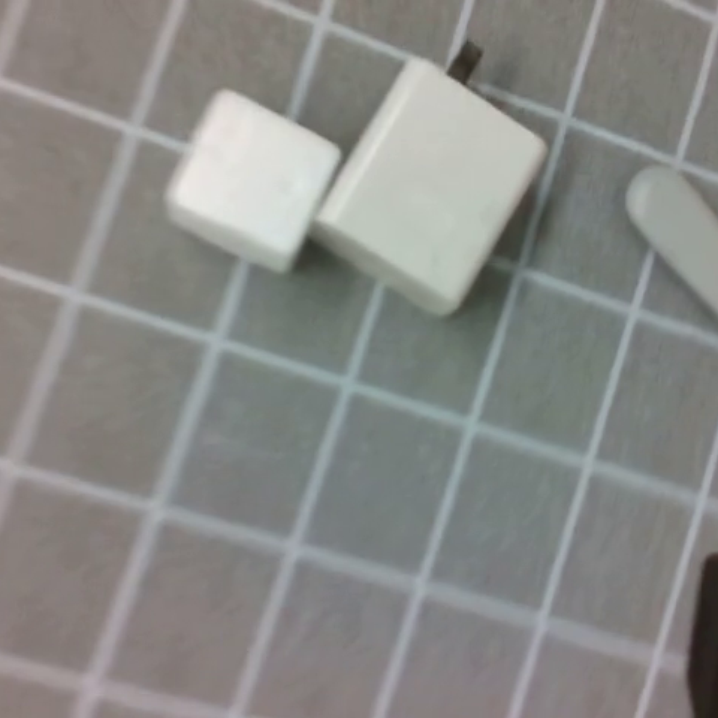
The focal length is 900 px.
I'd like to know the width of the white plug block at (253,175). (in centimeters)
3.5
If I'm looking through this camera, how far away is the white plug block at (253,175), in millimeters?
236
